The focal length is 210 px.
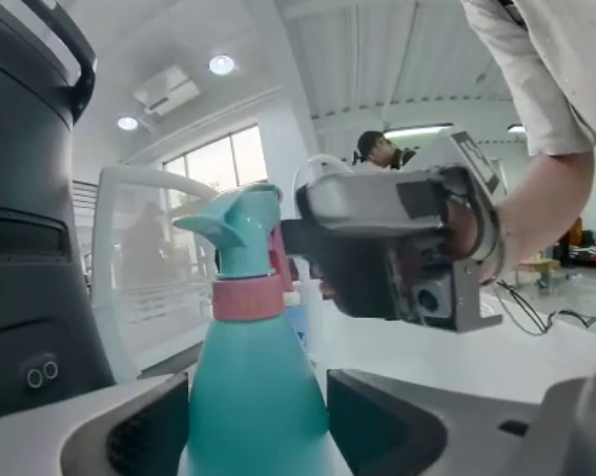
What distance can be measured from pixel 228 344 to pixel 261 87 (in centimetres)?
560.0

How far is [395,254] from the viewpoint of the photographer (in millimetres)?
173

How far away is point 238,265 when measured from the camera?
0.08 meters

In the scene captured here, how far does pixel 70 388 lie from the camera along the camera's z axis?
0.13 m

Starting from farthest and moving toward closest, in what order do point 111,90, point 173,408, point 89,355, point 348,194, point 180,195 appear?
1. point 111,90
2. point 180,195
3. point 89,355
4. point 348,194
5. point 173,408

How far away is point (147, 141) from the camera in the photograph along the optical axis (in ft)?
15.77

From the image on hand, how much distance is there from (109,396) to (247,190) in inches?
3.60

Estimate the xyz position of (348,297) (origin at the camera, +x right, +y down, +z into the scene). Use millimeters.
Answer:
(41, 46, 168)

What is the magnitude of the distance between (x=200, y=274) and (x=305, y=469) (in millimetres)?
682

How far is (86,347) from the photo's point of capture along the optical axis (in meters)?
0.19

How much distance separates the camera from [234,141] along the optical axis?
533.2 centimetres

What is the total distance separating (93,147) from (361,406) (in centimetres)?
662.6

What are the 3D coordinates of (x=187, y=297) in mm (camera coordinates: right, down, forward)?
(-333, 177, 578)

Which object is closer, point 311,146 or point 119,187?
point 119,187

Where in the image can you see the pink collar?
(247, 298)

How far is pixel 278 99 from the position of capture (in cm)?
479.2

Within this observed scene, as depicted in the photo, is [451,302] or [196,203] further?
[196,203]

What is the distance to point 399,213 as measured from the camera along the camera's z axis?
10.7 centimetres
